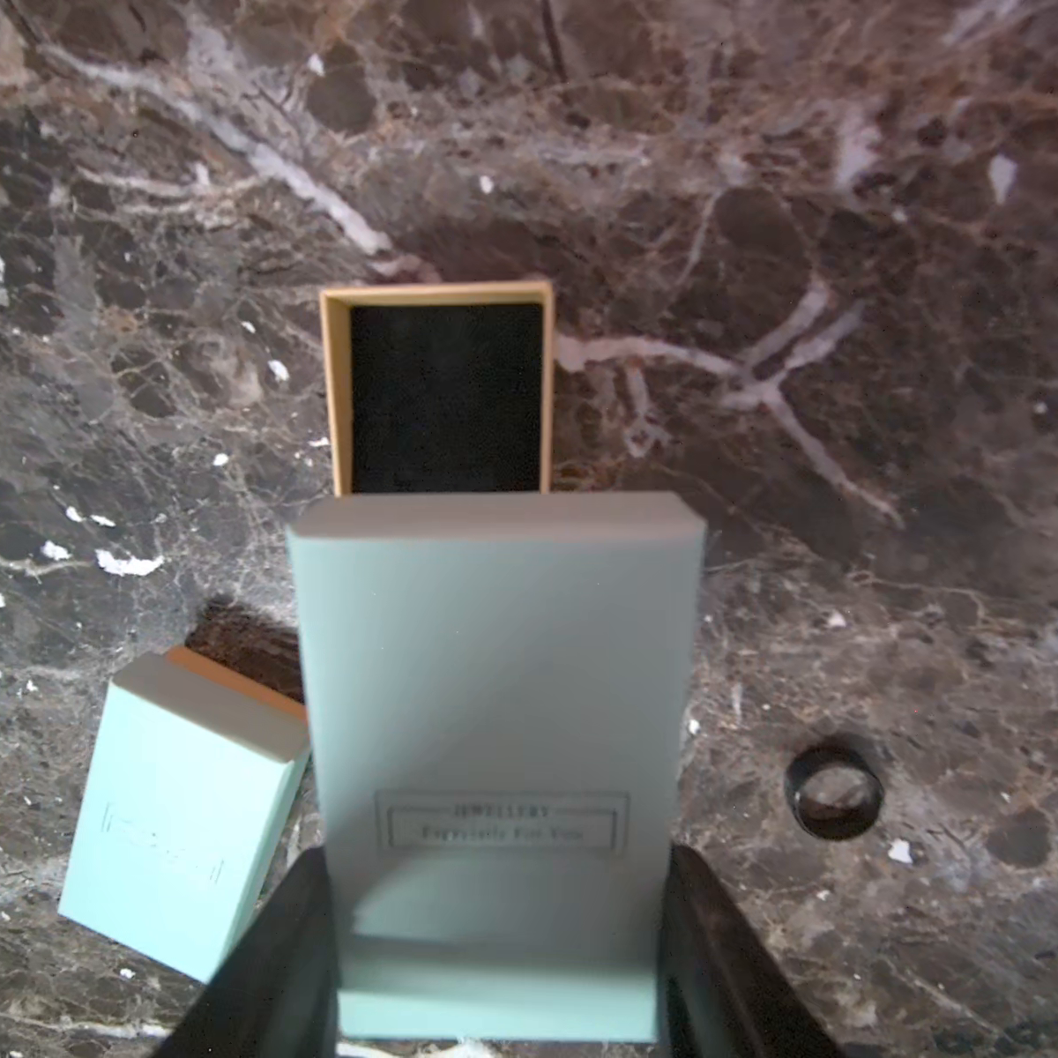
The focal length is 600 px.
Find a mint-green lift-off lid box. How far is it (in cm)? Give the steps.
Position in the image: (199, 755)
Endpoints: (128, 945), (227, 669)
Size in pixels = sqrt((227 - 128)^2 + (945 - 669)^2) = 293 px
True size: about 8.0 cm
Depth = focal length * true size / size in pixels = 600 * 8.0 / 293 = 16.4 cm
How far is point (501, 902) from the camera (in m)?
0.09
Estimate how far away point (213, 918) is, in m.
0.17
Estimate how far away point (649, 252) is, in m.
0.14
